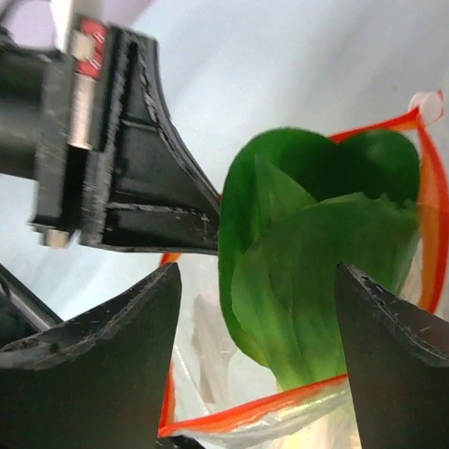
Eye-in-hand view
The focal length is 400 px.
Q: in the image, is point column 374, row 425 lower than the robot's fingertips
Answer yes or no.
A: yes
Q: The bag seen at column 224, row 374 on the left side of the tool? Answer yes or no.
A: yes
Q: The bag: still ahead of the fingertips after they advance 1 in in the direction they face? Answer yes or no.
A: yes
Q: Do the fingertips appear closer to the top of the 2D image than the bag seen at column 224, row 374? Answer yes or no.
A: yes
